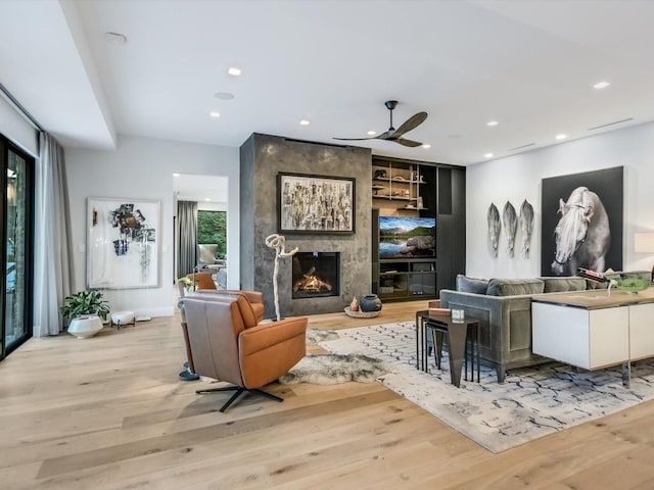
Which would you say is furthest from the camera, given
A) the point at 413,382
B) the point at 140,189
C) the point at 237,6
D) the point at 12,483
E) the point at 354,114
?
the point at 140,189

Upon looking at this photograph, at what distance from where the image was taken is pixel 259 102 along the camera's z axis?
467 centimetres

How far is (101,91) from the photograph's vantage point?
13.6ft

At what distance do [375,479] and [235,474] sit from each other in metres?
0.78

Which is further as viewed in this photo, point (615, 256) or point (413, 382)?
point (615, 256)

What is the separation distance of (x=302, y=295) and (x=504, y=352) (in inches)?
150

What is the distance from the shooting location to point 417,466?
215 centimetres

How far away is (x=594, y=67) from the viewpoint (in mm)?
3750

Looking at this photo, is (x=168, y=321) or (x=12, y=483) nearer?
(x=12, y=483)

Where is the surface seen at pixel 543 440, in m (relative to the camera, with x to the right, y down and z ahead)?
(1.39, 1.26, 2.41)

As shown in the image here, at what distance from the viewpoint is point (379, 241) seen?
25.5 ft

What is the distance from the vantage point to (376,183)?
8.13 meters

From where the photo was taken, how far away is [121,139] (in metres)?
6.10

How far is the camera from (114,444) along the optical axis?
2.38 metres

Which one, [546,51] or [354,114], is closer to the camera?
[546,51]

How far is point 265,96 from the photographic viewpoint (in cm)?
448

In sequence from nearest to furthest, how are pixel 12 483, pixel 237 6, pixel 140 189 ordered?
1. pixel 12 483
2. pixel 237 6
3. pixel 140 189

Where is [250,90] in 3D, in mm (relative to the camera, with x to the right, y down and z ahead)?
(-874, -1778, 4293)

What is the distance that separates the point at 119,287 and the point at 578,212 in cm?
773

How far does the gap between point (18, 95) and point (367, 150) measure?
5.04 metres

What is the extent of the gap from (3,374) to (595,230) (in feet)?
26.3

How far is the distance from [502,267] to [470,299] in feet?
15.6

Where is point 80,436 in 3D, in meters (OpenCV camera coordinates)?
(-1.64, 1.27, 2.49)
